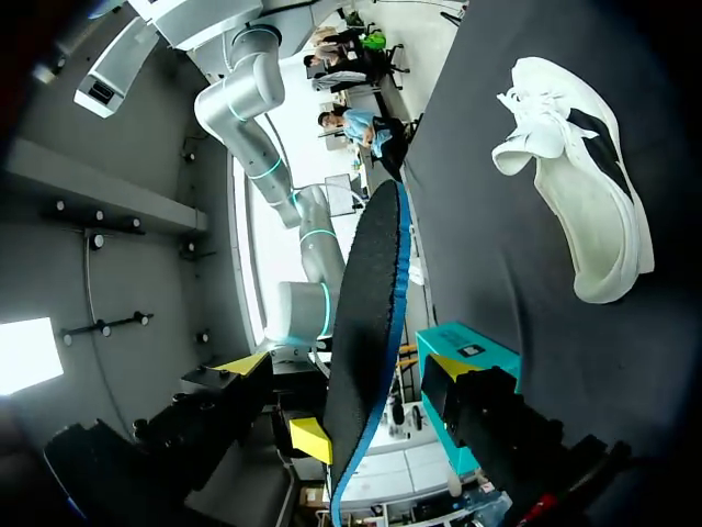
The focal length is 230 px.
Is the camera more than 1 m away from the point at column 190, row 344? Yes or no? Yes
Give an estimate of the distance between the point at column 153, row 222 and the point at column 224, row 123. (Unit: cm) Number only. 237.4
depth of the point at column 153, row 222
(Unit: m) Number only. 1.793
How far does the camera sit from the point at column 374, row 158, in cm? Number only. 249.1
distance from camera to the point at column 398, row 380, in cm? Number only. 278.0
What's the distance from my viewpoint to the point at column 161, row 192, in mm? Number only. 2101
